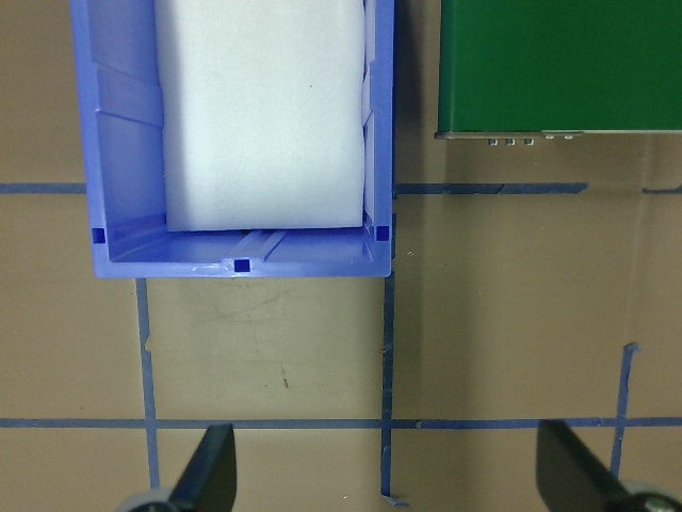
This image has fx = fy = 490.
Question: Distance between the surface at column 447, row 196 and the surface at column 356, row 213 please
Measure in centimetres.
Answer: 9.1 cm

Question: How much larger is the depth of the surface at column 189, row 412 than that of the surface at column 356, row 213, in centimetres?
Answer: 7.0 cm

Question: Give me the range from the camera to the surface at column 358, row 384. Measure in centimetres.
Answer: 49.1 cm

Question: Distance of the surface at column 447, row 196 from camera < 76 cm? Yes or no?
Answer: yes

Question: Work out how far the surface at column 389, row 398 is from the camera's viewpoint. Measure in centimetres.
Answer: 49.3 cm

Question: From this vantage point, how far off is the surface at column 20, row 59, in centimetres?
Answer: 43.8 cm

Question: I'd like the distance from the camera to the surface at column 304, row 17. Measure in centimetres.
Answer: 39.9 cm

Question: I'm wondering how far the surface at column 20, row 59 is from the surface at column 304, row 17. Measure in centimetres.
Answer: 26.0 cm

